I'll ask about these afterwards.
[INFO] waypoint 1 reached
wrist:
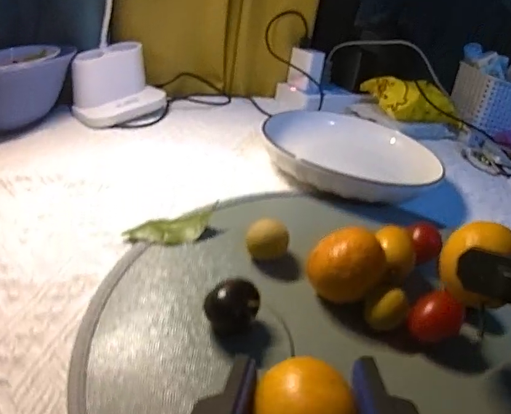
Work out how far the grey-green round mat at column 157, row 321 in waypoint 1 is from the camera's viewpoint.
181 mm

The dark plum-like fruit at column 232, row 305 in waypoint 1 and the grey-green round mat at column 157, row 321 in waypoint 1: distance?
43 mm

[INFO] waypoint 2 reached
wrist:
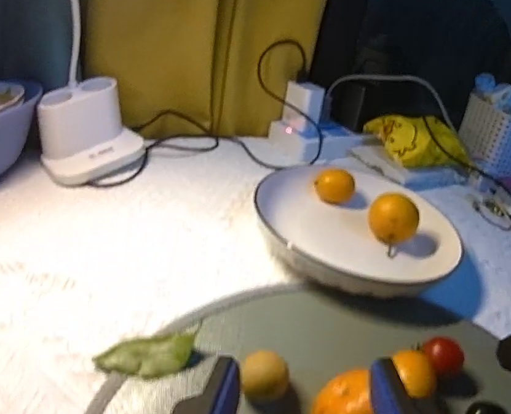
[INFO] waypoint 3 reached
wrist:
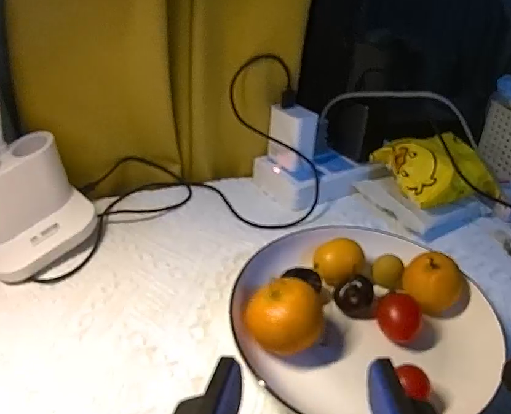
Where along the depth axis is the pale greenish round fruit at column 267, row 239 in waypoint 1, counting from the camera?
217 mm

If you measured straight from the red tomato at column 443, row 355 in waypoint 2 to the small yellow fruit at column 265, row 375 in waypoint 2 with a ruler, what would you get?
104 mm

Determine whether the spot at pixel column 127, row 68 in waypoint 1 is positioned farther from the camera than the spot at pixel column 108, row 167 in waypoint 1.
yes

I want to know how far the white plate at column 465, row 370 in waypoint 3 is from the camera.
192 mm

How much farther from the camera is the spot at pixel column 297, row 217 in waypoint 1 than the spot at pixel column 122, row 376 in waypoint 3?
81 mm

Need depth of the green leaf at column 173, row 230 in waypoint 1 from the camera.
242 mm

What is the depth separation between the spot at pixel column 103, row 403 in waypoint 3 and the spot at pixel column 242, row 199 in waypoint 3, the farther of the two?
189 mm

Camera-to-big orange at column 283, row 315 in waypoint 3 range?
194 mm

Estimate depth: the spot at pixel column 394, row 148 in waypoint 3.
354 mm

